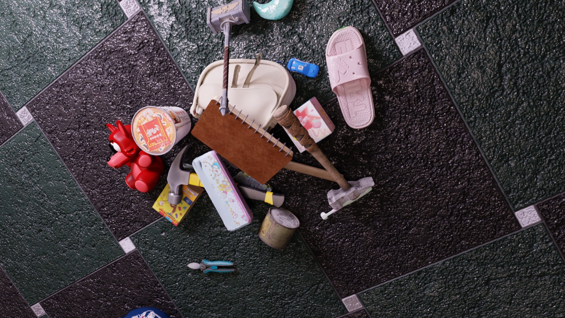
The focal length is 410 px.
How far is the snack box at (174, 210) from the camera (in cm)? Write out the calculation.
Edges: (201, 187), (174, 224)
Actual size: about 13.2 cm
Size in the image = sqrt((201 - 174)^2 + (224 - 187)^2) = 46 px
Distance from the camera = focal length * actual size / size in the image = 410 * 13.2 / 46 = 117.7 cm
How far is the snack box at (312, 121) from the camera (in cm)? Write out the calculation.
Edges: (289, 136), (326, 112)
Actual size: about 10.7 cm
Size in the image = sqrt((326 - 289)^2 + (136 - 112)^2) = 44 px
Distance from the camera = focal length * actual size / size in the image = 410 * 10.7 / 44 = 99.7 cm
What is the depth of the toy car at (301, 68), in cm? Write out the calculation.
Edges: (287, 63), (318, 72)
Actual size: about 7.6 cm
Size in the image = sqrt((318 - 287)^2 + (72 - 63)^2) = 32 px
Distance from the camera = focal length * actual size / size in the image = 410 * 7.6 / 32 = 97.4 cm
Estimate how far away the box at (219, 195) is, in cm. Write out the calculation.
Edges: (202, 154), (242, 227)
Actual size: about 21.3 cm
Size in the image = sqrt((242 - 202)^2 + (227 - 154)^2) = 83 px
Distance from the camera = focal length * actual size / size in the image = 410 * 21.3 / 83 = 105.2 cm
